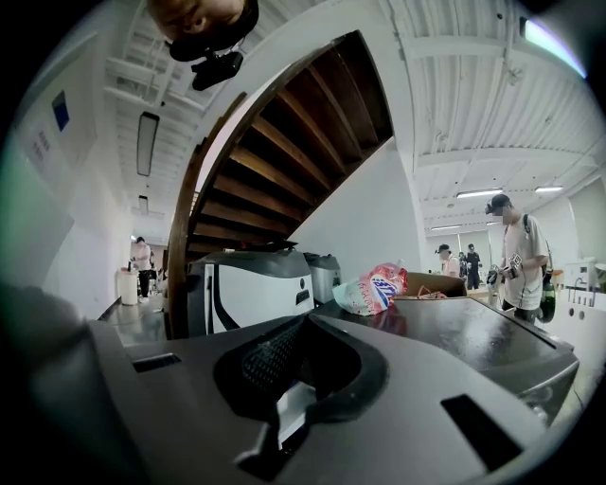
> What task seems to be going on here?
The gripper seems to be held over a dark surface with a crinkled red and white package on it, perhaps to pick something up.
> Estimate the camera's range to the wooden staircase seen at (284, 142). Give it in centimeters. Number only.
112.3
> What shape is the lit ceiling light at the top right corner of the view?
Long and narrow, like a bar
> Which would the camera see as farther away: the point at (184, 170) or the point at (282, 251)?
point at (184, 170)
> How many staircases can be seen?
There is one staircase.
